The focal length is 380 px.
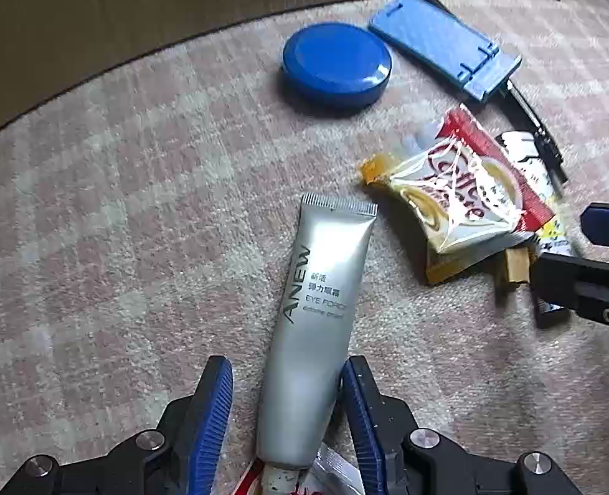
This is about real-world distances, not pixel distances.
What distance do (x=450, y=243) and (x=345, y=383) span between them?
0.057 meters

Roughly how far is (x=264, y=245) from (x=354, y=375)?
5.3 cm

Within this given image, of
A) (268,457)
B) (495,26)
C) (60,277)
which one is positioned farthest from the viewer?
(495,26)

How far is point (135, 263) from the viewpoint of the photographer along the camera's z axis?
0.127m

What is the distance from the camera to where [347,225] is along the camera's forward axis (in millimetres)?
128

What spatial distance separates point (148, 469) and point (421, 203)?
4.44 inches

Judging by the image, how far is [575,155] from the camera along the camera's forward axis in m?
0.143

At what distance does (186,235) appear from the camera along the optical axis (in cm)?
13.1

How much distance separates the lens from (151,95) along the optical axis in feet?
0.493

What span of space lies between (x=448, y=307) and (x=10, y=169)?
198 mm

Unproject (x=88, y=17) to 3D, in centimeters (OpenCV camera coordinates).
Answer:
(-9.7, -10.8, 13.2)

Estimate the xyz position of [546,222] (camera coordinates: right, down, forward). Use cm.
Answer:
(9.5, -1.1, 12.8)

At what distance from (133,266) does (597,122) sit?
0.229 meters

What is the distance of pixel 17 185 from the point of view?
0.452 ft

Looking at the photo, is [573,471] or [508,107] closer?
[573,471]

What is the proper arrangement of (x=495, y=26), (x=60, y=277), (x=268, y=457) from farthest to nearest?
(x=495, y=26), (x=60, y=277), (x=268, y=457)

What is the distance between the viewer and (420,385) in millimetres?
115

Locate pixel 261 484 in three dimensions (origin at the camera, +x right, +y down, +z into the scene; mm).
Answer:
(-13, 74, 103)

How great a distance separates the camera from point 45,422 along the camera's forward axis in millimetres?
108

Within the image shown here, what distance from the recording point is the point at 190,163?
0.139m

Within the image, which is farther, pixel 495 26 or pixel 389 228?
pixel 495 26

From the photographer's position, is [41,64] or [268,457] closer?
[268,457]

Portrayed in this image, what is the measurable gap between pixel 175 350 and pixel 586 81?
24.5 cm
